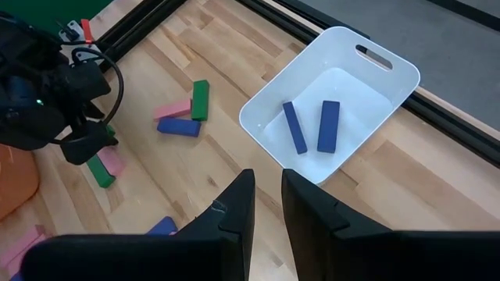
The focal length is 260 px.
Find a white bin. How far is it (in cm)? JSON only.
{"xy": [330, 74], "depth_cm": 40.3}
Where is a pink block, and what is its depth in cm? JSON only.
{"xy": [176, 109], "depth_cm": 44.4}
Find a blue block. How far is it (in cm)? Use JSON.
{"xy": [294, 126], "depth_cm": 36.5}
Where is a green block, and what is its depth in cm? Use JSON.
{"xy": [200, 89], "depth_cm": 44.8}
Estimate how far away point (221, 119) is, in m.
0.43
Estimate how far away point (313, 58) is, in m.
0.37
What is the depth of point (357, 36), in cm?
33.3
